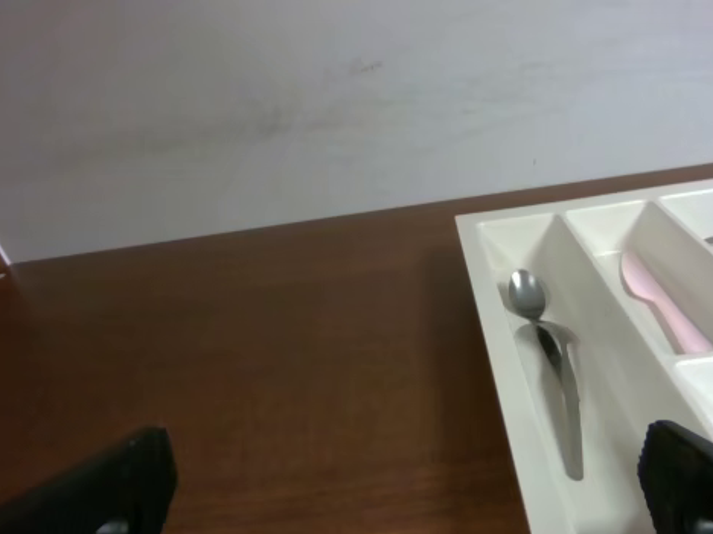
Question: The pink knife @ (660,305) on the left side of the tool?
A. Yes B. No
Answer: B

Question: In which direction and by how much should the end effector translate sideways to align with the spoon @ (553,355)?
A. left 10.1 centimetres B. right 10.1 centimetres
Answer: B

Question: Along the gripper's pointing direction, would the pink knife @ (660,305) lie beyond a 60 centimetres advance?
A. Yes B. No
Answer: B

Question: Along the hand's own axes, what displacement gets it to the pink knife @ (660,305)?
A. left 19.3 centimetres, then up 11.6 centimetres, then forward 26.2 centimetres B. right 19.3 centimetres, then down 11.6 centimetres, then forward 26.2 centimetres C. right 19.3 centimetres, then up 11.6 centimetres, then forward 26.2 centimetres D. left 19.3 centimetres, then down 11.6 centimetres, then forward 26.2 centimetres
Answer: B

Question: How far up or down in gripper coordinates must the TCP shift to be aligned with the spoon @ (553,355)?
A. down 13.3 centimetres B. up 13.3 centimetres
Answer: A

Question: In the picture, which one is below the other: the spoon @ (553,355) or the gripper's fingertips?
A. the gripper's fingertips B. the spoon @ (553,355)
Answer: A

